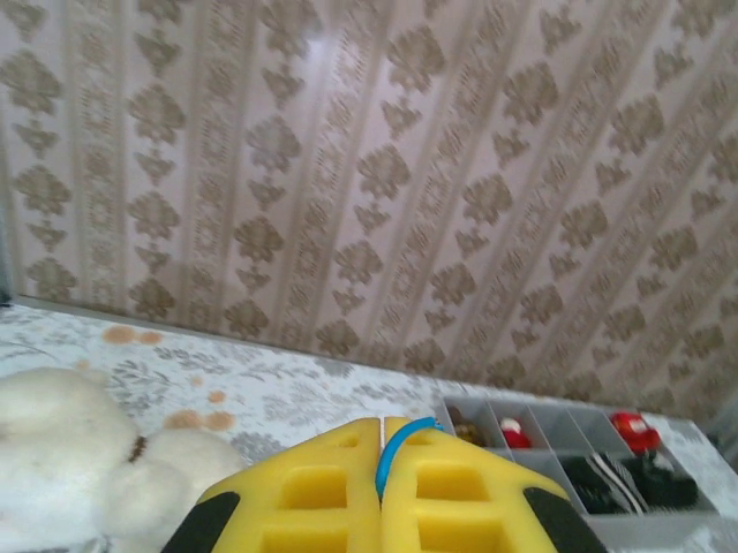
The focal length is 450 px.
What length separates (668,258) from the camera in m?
0.64

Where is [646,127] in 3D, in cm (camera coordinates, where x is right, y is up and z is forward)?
(33.5, 18.4, 54.6)

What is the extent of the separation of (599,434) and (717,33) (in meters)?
0.51

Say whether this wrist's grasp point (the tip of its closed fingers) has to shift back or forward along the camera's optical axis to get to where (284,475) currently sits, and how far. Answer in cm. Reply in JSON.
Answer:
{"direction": "back", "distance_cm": 2.4}

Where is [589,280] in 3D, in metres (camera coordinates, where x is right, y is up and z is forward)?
(0.317, -0.005, 0.653)

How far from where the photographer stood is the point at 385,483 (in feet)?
0.22

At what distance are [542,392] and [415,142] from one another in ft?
1.57

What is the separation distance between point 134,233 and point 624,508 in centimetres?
69.3

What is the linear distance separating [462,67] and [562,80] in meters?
0.12

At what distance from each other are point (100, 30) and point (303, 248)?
33.7 cm

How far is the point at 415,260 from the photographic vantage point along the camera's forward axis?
0.64m

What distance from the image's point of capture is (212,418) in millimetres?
542

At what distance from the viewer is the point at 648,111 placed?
0.54 m

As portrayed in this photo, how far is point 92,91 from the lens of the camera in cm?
52.2

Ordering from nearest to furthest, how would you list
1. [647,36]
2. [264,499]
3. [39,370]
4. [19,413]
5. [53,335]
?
[264,499] < [19,413] < [39,370] < [647,36] < [53,335]

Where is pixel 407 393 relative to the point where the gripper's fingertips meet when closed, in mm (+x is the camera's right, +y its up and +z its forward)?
(50, -138, 574)

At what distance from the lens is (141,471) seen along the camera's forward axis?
34.6 centimetres

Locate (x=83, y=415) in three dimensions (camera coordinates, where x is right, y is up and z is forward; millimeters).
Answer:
(-245, -117, 377)

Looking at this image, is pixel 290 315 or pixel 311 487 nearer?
pixel 311 487

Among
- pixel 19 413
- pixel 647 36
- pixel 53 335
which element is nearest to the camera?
pixel 19 413

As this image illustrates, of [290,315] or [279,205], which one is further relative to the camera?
[290,315]

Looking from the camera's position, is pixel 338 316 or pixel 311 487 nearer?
pixel 311 487

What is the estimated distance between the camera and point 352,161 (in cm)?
56.6

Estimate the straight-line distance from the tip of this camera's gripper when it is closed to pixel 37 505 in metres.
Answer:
0.37

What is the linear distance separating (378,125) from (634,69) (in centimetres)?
30.2

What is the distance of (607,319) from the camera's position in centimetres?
68.8

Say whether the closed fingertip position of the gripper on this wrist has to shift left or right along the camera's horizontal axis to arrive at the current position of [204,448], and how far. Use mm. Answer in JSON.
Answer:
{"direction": "left", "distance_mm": 151}
